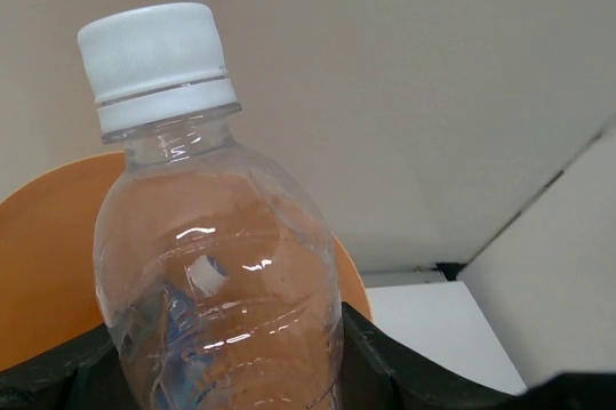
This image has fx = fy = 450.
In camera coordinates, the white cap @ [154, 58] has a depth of 9.7 centimeters.
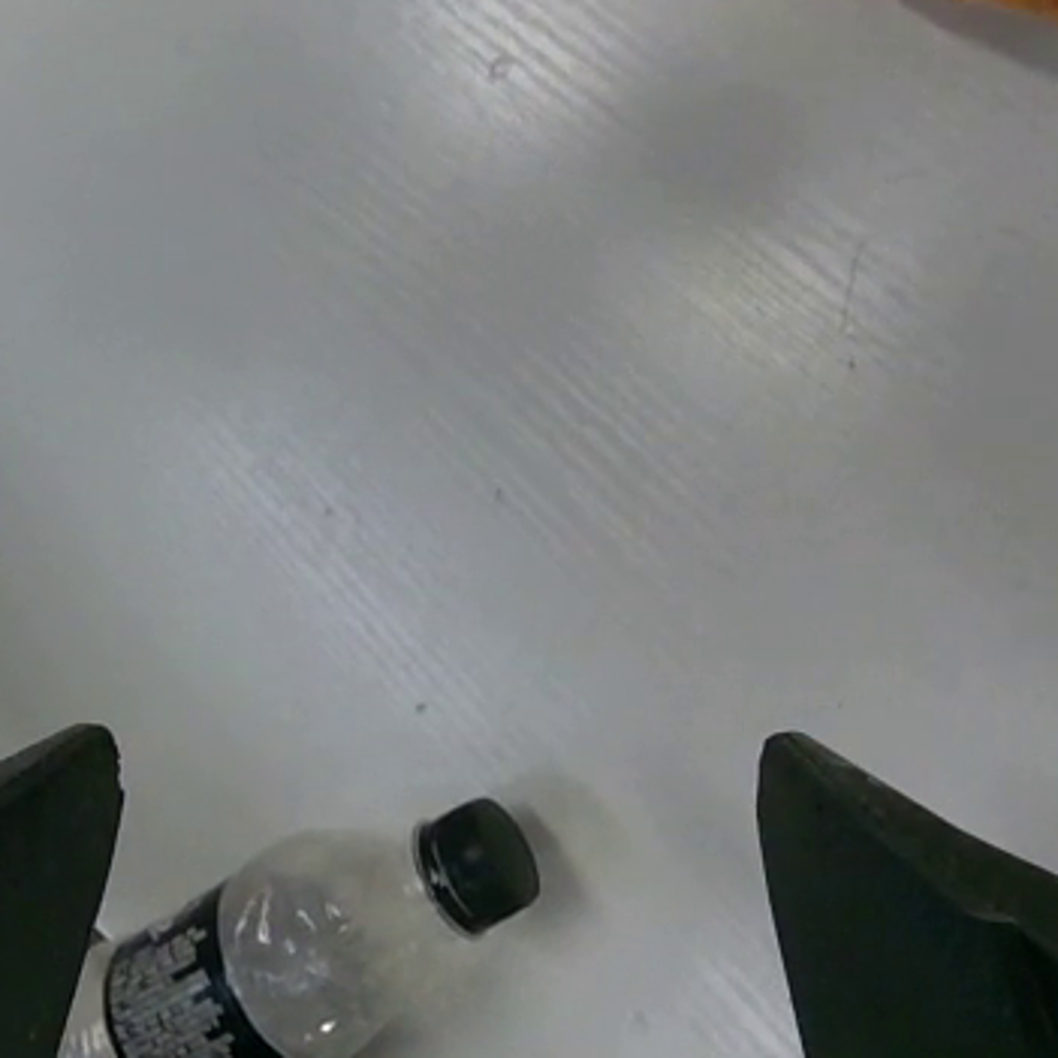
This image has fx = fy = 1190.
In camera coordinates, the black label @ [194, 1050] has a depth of 29.1 centimeters.
